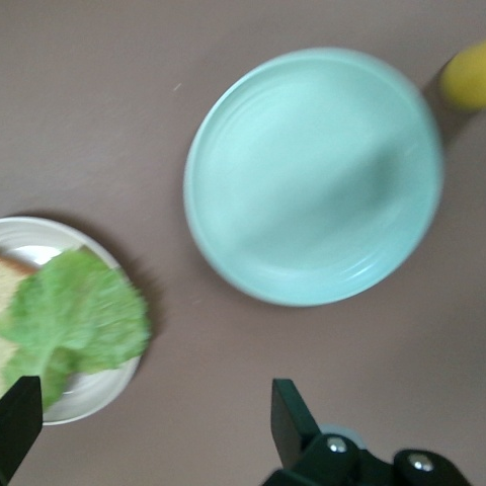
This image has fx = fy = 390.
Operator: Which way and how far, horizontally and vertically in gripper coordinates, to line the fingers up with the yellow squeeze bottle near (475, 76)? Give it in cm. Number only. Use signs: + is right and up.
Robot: [+21.4, +16.4]
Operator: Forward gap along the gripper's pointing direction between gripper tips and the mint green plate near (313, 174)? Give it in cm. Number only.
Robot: 17.6
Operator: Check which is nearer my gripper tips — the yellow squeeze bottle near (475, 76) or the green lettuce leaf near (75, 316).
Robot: green lettuce leaf
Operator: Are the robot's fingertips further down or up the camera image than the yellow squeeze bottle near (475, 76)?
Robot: down
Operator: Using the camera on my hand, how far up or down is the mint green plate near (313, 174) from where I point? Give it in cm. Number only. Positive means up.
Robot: +9.9
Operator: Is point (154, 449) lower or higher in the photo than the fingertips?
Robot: lower
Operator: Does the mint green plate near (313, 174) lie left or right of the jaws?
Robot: right
